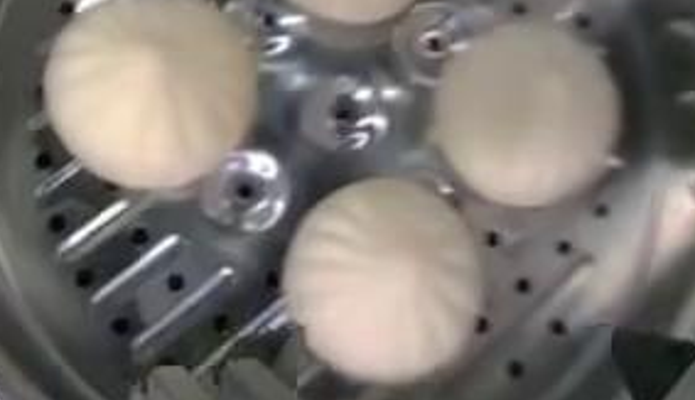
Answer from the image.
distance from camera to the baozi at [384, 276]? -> 0.284 m
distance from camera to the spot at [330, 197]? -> 0.305 m
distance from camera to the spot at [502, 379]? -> 0.321 m
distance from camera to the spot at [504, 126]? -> 0.304 m
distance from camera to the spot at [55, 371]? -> 0.286 m
